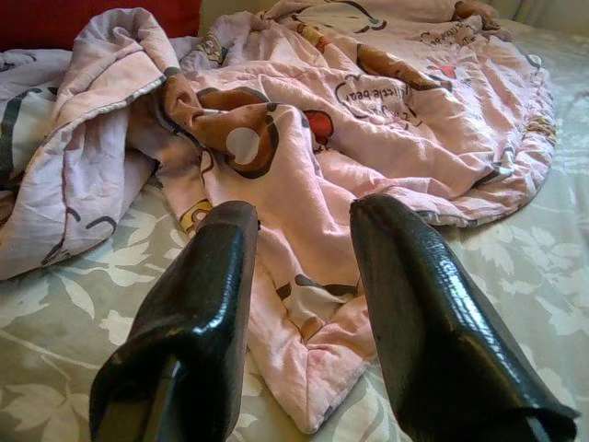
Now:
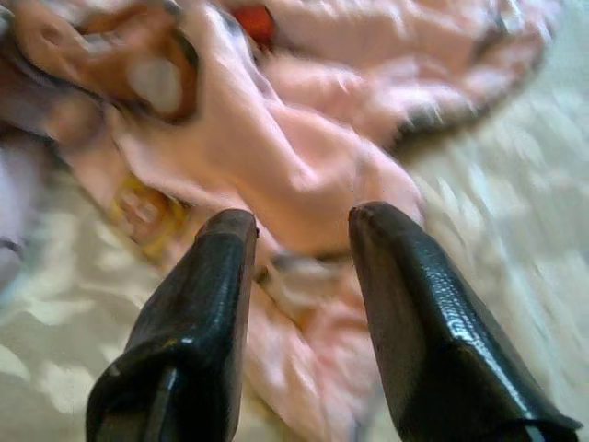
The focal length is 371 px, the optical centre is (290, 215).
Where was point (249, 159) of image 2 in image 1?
[295, 208]
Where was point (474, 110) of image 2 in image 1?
[465, 221]
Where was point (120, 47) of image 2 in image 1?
[226, 115]
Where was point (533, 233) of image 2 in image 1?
hidden
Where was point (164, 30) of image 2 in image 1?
[259, 114]
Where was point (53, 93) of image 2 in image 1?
[170, 134]
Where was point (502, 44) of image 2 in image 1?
[494, 180]
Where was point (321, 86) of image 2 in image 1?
[356, 176]
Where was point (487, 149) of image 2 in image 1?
[471, 252]
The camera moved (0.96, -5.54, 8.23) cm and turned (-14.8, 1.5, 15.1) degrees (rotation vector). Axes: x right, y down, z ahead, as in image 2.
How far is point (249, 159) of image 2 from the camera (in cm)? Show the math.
Same point in image 1: (295, 208)
Lens distortion: small
Corrected for the turn = (295, 208) rotated by (14.8, -1.5, -15.1) degrees = (270, 111)
Shift in y = 111 - 159 = -48 px
Pixels from centre = 111 - 215 = -104 px
Depth = (focal length * move down - pixels from centre * move ahead) / shift = (371 * (-5.54) - (-104) * 8.23) / (-48) = (-2055.34 - (-855.92)) / (-48) = -1199.42 / (-48) = 25.0 cm
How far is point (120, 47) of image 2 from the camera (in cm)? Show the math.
Same point in image 1: (226, 115)
Lens distortion: small
Corrected for the turn = (226, 115) rotated by (14.8, -1.5, -15.1) degrees = (169, 27)
Shift in x = 169 - 120 = 49 px
Pixels from centre = 169 - 290 = -121 px
Depth = (focal length * move right - pixels from centre * move ahead) / shift = (371 * 0.96 - (-121) * 8.23) / 49 = (356.16 - (-995.83)) / 49 = 1351.99 / 49 = 27.6 cm
